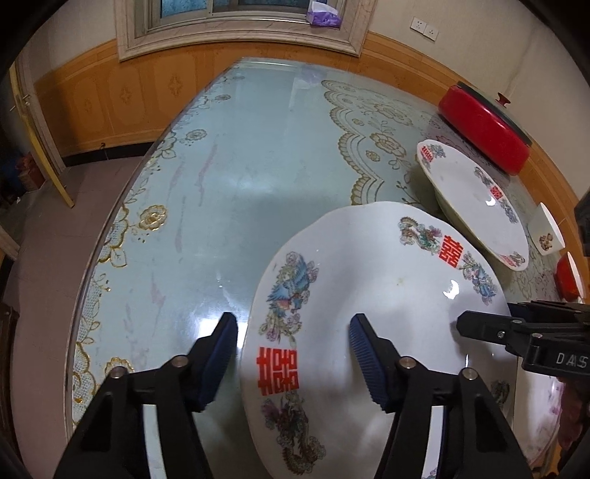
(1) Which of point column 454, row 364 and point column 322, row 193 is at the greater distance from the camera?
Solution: Point column 322, row 193
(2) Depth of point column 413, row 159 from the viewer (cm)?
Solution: About 26.2 cm
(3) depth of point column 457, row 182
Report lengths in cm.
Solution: About 23.9 cm
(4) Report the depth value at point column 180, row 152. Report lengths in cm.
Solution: About 19.7 cm
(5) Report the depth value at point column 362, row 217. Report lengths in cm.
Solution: About 13.4 cm
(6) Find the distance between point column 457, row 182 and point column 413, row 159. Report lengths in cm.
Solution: About 7.1 cm
